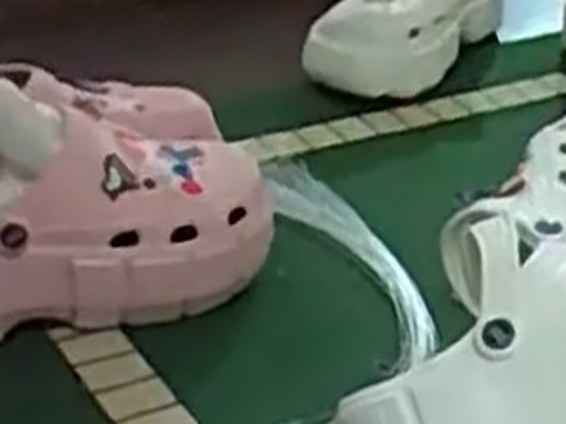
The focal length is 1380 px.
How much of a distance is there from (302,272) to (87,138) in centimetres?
17.1

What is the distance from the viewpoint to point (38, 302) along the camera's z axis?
826 millimetres

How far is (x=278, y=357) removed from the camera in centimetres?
83.1

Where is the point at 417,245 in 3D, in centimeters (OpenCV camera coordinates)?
(10.9, 2.8, 111.6)

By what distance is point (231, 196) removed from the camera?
863 millimetres

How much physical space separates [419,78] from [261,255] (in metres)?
0.364

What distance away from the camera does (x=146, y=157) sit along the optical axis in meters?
0.849

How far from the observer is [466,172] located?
1.094 m

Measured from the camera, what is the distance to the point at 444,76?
1179mm

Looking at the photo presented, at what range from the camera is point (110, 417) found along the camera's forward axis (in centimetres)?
75.4

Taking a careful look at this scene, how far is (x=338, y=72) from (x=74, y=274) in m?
0.389

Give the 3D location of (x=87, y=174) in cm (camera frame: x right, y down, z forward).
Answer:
(-11.0, -2.2, 81.2)

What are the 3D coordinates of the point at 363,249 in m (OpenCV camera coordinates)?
(0.055, 0.026, 0.947)

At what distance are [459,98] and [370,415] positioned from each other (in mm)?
564

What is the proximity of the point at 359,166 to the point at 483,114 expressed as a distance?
0.130 m

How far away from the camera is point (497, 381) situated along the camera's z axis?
631mm

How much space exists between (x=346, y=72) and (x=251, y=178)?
0.276 metres

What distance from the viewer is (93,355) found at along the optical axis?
83.4 centimetres
